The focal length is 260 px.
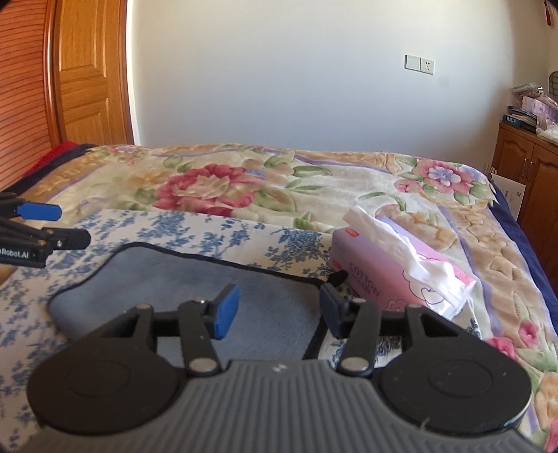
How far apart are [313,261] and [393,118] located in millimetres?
1310

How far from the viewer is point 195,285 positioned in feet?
0.925

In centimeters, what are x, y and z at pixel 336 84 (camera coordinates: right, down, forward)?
(31.6, -81.2, 127.5)

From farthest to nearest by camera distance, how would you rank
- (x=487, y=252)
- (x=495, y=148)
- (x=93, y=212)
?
1. (x=495, y=148)
2. (x=93, y=212)
3. (x=487, y=252)

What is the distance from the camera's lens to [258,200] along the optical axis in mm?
546

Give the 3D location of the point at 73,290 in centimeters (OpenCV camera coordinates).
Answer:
(-25.9, 7.8, 23.9)

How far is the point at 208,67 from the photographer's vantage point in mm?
1369

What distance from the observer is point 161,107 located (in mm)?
1584

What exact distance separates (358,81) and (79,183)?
1402 millimetres

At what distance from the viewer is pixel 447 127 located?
1210 mm

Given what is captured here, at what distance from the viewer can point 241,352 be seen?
8.13 inches

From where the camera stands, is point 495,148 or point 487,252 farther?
point 495,148

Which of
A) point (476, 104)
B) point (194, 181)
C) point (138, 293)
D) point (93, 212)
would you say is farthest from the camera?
point (476, 104)

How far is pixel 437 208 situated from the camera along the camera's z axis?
1.687ft

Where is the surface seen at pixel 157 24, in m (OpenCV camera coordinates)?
(-0.865, -1.430, 1.226)

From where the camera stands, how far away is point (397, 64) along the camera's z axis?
1.113 meters

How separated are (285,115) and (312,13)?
2.199 ft

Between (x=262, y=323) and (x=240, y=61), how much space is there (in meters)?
1.558

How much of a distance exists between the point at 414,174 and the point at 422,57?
993mm

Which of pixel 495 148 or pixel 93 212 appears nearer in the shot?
pixel 93 212

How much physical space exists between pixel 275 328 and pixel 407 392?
201mm

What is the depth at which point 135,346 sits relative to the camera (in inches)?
2.26

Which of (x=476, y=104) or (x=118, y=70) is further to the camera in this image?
(x=118, y=70)
